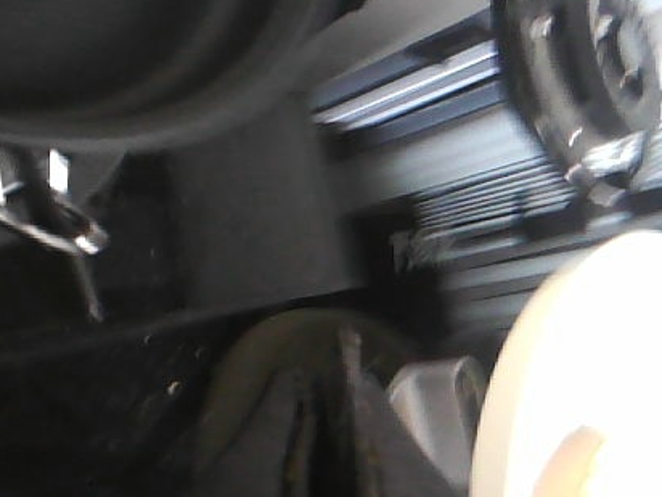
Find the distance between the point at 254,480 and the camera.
0.085 m.
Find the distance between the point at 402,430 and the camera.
0.099 m.
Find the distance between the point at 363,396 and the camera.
0.106 m.
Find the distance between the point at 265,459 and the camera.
0.091 m.
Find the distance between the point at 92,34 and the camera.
0.182 m.
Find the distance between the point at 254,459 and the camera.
0.091 m.
